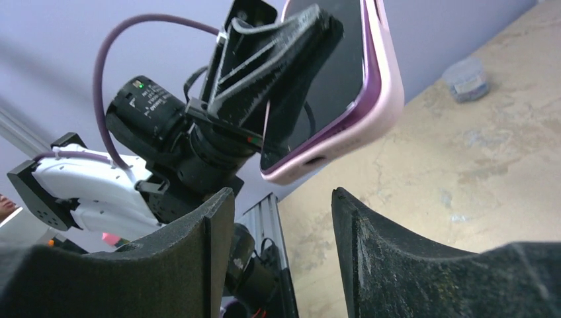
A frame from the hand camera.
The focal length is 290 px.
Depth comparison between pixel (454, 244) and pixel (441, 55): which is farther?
pixel (441, 55)
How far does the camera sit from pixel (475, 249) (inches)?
12.2
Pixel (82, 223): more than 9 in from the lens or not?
Yes
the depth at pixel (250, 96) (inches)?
6.1
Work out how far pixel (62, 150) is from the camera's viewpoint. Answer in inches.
14.7
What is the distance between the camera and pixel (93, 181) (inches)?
13.1
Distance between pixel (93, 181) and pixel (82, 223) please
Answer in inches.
4.7
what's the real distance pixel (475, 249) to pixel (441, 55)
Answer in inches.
18.7
